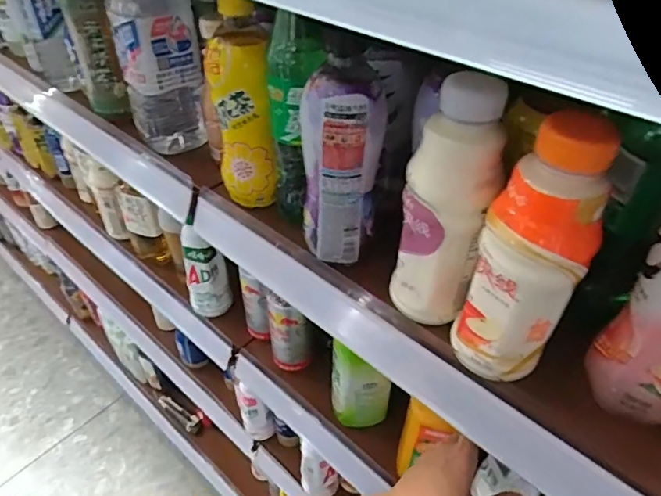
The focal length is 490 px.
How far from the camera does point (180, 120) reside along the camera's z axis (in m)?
0.620

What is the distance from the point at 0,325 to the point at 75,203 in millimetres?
1282

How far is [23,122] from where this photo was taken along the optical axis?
45.10 inches

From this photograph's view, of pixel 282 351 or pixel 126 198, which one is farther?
pixel 126 198

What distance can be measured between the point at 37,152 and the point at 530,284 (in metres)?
1.234

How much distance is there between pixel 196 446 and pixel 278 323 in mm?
982

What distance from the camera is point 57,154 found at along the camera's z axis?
1.109 m

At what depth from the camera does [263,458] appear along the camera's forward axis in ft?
3.347

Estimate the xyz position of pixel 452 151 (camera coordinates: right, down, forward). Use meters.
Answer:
(0.080, -0.063, 0.319)

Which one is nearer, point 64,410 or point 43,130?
point 43,130

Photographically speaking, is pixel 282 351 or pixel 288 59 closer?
pixel 288 59

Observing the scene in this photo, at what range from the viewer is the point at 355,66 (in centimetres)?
34.6

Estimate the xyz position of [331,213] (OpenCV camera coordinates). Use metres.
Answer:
(0.001, -0.029, 0.413)

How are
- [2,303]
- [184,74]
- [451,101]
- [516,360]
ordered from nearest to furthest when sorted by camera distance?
[451,101]
[516,360]
[184,74]
[2,303]

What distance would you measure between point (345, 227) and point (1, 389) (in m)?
1.950

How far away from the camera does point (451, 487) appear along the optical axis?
419mm

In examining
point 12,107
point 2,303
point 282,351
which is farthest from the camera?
point 2,303

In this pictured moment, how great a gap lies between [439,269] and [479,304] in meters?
0.042

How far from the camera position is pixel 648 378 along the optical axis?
0.305m

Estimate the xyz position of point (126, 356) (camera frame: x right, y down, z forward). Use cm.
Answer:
(-62.1, 32.9, 148.6)

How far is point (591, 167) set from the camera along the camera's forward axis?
0.852 ft

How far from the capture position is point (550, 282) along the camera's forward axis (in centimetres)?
29.2

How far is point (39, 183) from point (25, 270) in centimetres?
103.1
